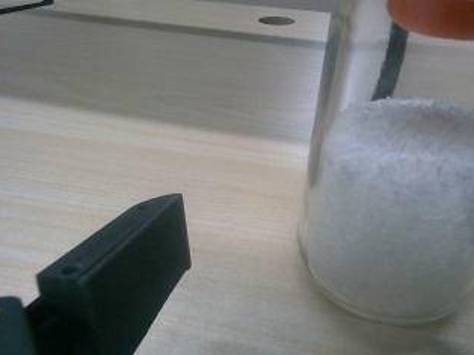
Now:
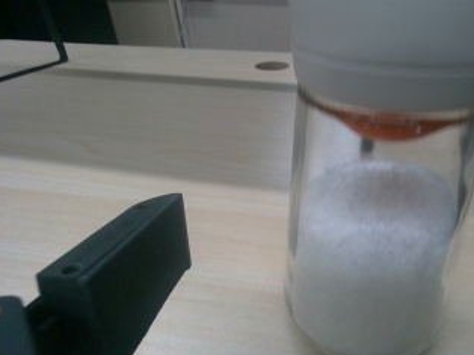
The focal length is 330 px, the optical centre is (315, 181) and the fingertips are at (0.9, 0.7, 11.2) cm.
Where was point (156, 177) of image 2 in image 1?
[149, 122]
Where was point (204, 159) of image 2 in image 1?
[203, 106]
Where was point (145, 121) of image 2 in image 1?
[138, 67]
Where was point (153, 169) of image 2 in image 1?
[146, 114]
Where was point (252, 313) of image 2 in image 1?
[259, 265]
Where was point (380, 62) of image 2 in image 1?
out of view
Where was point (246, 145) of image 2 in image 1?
[250, 95]
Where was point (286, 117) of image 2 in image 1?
[293, 70]
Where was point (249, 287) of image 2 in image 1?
[255, 238]
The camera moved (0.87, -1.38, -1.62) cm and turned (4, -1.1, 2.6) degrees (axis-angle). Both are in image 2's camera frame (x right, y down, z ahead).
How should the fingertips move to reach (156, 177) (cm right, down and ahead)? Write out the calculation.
In image 1: (149, 122)
Lens distortion: small
With the camera's turn undone = (149, 122) rotated by (-4, 1.1, -2.6) degrees = (156, 153)
Parallax in y = 153 - 177 = -24 px
Pixels from centre = 153 - 181 = -28 px
Depth = (focal length × move down - pixels from centre × move ahead) / parallax = (330 × (-1.38) - (-28) × (-1.62)) / (-24) = (-455.4 - 45.36) / (-24) = -500.76 / (-24) = 20.9 cm
Right of the camera = (x - centre x) × depth / focal length = (156 - 315) × 20.9 / 330 = -10.1 cm
Down from the camera = (y - centre y) × depth / focal length = (177 - 181) × 20.9 / 330 = -0.3 cm
From the fingertips = (right, down, depth) - fingertips = (-10.1, -0.3, 20.9) - (0.9, 0.7, 11.2) = (-11.0, -1.0, 9.7) cm
Between the fingers? no
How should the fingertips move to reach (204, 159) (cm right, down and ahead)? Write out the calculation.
In image 1: (203, 106)
Lens distortion: small
With the camera's turn undone = (203, 106) rotated by (-4, 1.1, -2.6) degrees = (209, 135)
Parallax in y = 135 - 159 = -24 px
Pixels from centre = 135 - 181 = -46 px
Depth = (focal length × move down - pixels from centre × move ahead) / parallax = (330 × (-1.38) - (-46) × (-1.62)) / (-24) = (-455.4 - 74.52) / (-24) = -529.92 / (-24) = 22.1 cm
Right of the camera = (x - centre x) × depth / focal length = (204 - 315) × 22.1 / 330 = -7.4 cm
Down from the camera = (y - centre y) × depth / focal length = (159 - 181) × 22.1 / 330 = -1.5 cm
From the fingertips = (right, down, depth) - fingertips = (-7.4, -1.5, 22.1) - (0.9, 0.7, 11.2) = (-8.3, -2.2, 10.9) cm
Between the fingers? no
